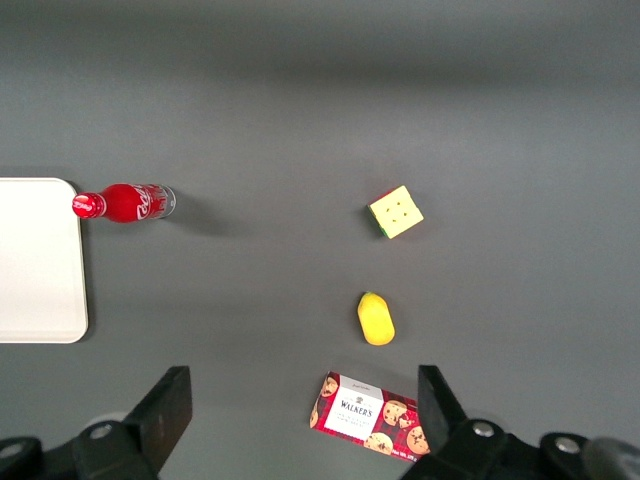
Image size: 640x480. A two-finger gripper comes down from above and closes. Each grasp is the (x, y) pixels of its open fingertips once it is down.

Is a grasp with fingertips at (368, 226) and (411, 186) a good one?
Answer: Yes

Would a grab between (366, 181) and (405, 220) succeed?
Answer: No

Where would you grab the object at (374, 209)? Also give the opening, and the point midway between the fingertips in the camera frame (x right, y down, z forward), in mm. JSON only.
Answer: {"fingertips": [[370, 225], [415, 197]], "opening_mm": 78, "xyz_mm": [102, -43, 577]}

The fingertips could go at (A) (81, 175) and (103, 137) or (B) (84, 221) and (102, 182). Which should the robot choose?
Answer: B

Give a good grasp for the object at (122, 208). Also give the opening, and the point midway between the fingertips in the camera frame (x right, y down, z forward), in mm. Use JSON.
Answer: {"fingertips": [[104, 182], [109, 225]], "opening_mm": 47, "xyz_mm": [-238, -40, 419]}

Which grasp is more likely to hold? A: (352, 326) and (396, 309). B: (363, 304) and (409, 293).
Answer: A

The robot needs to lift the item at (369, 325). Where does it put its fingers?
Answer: [[354, 324], [394, 312]]

